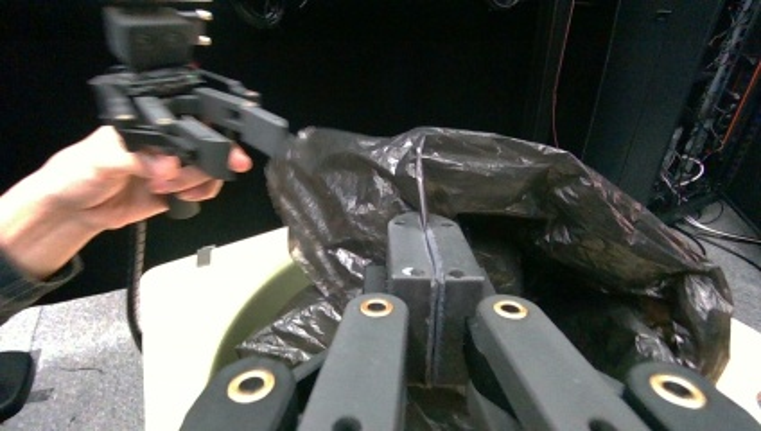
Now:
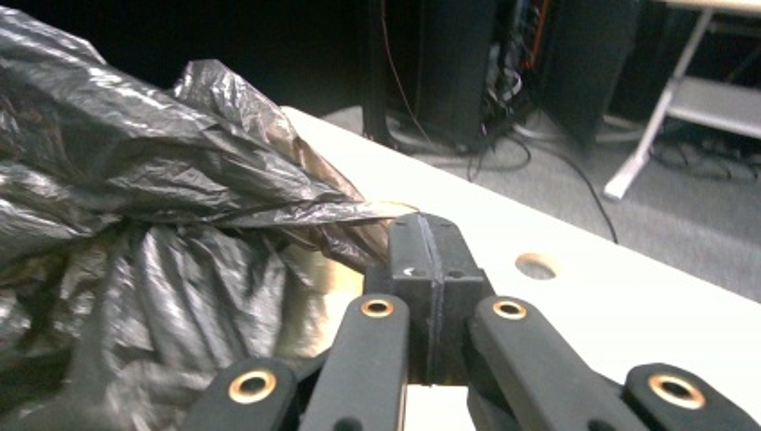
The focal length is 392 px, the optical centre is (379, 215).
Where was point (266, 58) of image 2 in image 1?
[435, 118]
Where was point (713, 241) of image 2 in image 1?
out of view
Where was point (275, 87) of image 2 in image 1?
hidden
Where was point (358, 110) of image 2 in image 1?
hidden
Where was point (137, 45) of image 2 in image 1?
[335, 98]
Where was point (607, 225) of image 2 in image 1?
out of view
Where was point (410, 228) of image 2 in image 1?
moved
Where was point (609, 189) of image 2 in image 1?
out of view
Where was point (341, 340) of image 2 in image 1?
on the gripper
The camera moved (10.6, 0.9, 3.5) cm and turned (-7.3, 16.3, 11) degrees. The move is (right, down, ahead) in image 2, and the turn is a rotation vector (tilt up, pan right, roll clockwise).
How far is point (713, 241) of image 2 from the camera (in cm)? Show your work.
In image 1: out of view, so can't triangulate
Depth ≈ 138.5 cm
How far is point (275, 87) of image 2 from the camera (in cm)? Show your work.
In image 1: hidden, so can't triangulate
Depth ≈ 141.3 cm
